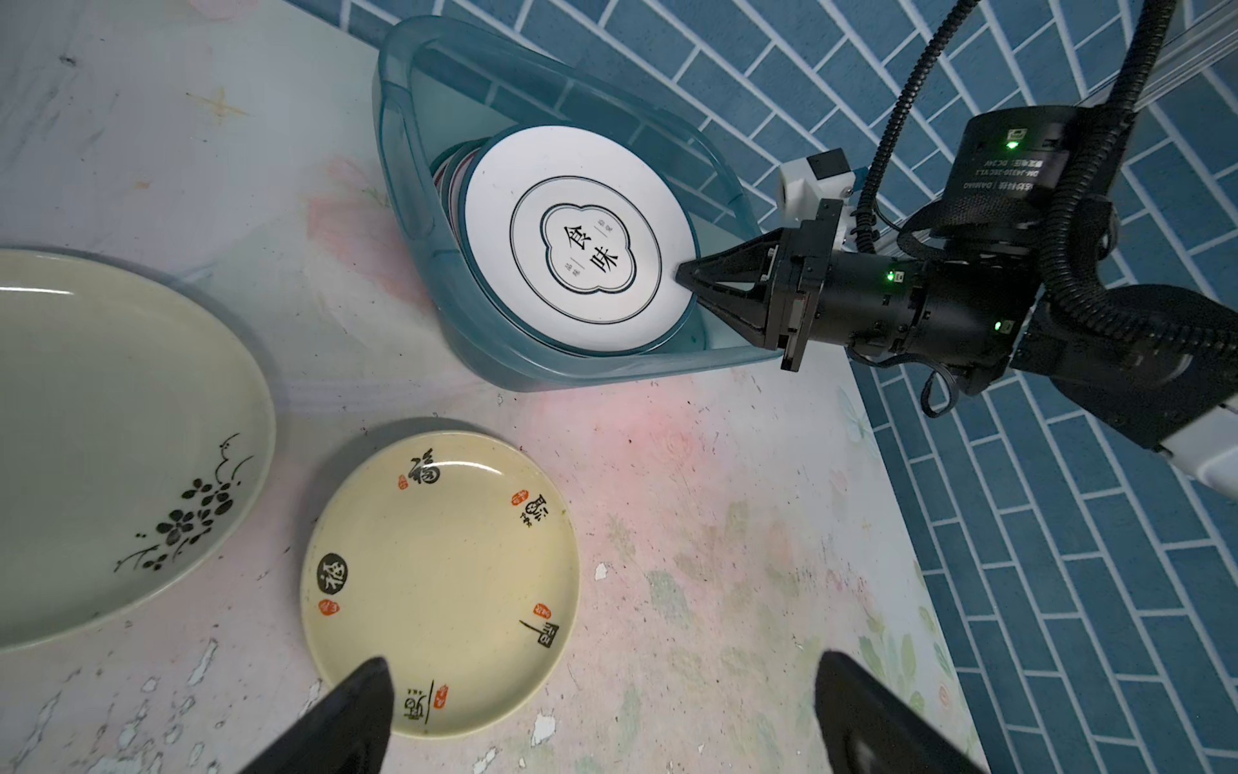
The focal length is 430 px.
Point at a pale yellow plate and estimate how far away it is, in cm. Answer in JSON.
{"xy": [440, 576], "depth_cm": 24.9}
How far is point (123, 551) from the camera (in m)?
0.181
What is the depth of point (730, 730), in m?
0.333
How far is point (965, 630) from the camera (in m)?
0.617
